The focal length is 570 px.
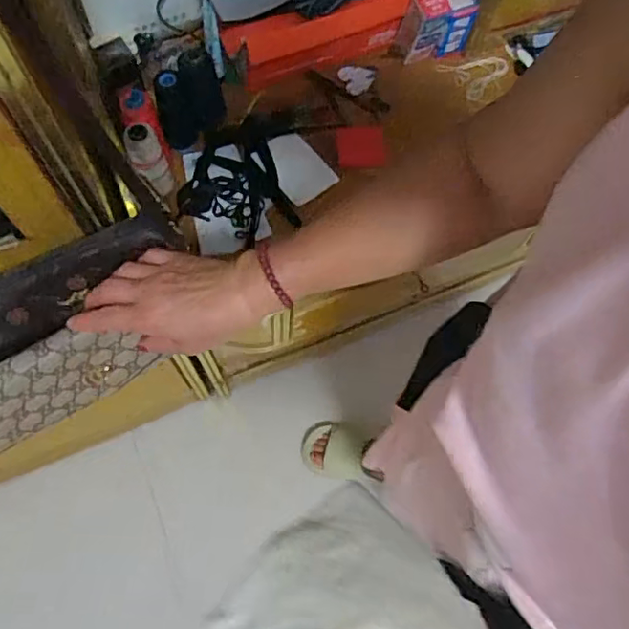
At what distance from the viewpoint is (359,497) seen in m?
0.43

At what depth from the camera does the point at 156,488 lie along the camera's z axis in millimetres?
1216

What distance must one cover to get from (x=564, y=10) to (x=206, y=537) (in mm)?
1149

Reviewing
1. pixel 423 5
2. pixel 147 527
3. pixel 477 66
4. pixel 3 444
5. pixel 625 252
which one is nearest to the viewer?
pixel 625 252

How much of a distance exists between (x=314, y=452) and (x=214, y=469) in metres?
0.22

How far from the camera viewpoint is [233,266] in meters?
0.43

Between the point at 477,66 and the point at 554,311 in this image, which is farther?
the point at 477,66

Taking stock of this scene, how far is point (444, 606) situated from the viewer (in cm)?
38.4

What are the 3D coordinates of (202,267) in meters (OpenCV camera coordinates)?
(-0.089, -0.038, 0.437)

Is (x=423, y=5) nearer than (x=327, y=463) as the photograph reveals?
Yes

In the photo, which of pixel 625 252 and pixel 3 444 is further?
pixel 3 444

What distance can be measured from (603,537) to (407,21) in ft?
2.30

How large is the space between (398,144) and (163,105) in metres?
0.32

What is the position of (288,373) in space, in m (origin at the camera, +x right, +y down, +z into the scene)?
(-0.066, 0.129, 1.340)

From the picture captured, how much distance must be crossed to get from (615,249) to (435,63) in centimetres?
66.9

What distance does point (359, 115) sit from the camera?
2.531 ft

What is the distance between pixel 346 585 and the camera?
38.3cm

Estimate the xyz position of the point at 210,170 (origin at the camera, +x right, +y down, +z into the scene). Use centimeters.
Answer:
(-13.7, -18.9, 71.9)

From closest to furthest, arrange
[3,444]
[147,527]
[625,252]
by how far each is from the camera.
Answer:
[625,252]
[3,444]
[147,527]

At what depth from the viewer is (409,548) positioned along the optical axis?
0.40 m

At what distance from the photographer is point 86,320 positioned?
442 mm

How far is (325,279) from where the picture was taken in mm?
420
